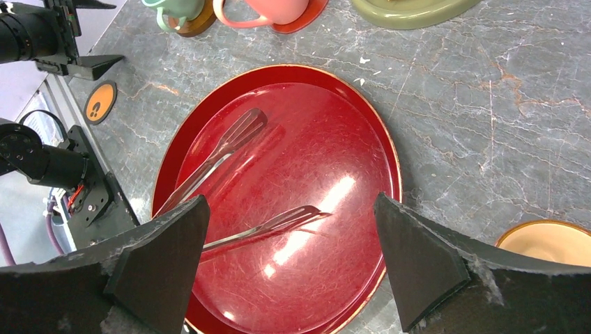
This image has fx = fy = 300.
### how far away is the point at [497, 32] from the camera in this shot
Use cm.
approximately 27.1 centimeters

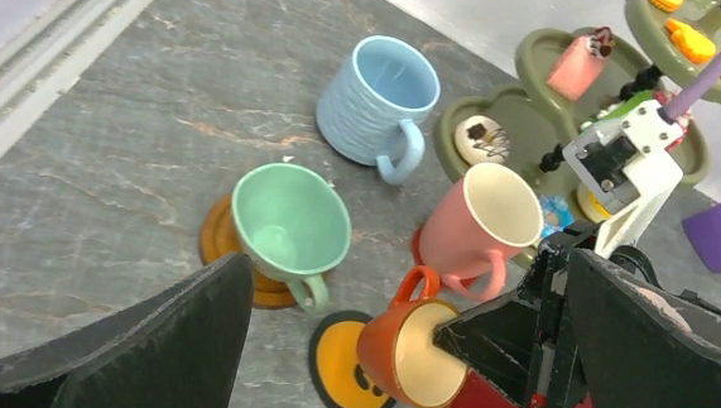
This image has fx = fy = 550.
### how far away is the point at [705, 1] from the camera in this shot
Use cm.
approximately 51.1 centimeters

